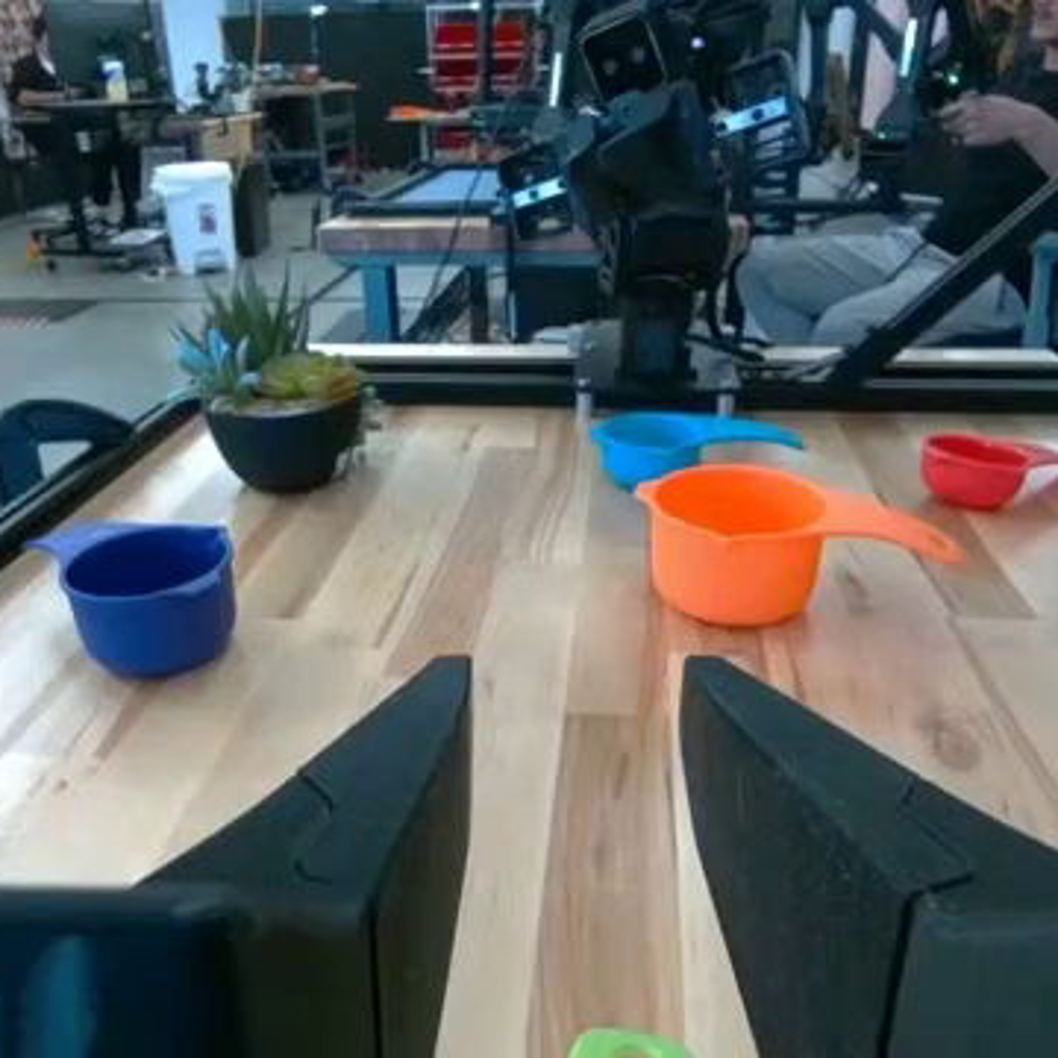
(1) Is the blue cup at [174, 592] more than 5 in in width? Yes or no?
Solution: No.
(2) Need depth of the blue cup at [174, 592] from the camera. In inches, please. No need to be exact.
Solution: It's about 16 in away.
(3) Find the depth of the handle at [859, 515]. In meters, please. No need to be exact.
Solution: It's about 0.44 m away.
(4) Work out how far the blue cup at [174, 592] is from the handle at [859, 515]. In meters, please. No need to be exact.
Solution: Estimated: 0.31 m.
